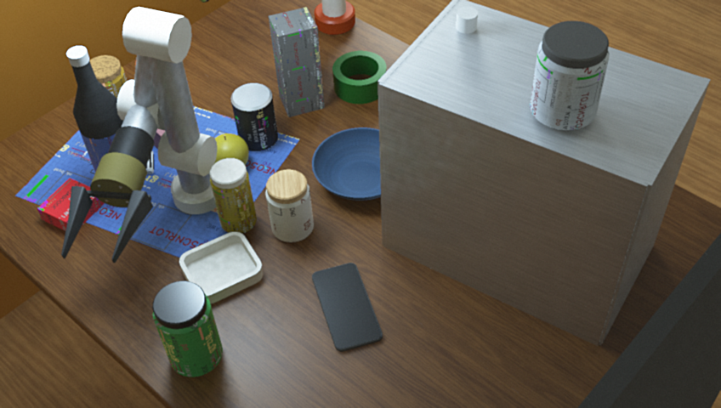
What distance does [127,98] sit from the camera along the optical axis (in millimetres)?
1393

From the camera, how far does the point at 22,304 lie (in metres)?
2.189

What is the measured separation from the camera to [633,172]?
106.4cm

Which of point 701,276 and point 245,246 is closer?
point 701,276

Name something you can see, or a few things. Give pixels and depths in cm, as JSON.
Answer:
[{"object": "tray", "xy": [222, 266], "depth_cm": 143.5}]

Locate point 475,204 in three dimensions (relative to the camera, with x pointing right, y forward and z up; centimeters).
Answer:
(16.6, 125.0, -0.1)

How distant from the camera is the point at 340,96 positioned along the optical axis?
170.4 cm

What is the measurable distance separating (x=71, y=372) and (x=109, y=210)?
69.1cm

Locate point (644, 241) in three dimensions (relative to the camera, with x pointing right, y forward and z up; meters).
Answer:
(0.415, 1.269, -0.055)

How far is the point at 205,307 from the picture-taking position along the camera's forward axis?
48.08 inches

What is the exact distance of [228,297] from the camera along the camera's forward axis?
55.06 inches

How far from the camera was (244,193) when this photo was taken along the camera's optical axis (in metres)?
1.417

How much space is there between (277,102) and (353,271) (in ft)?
1.488

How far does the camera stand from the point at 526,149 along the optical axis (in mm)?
1119

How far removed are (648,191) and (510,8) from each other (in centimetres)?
199.6

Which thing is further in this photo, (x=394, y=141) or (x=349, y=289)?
(x=349, y=289)

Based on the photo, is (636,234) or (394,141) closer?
(636,234)

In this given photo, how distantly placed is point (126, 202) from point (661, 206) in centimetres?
80.0
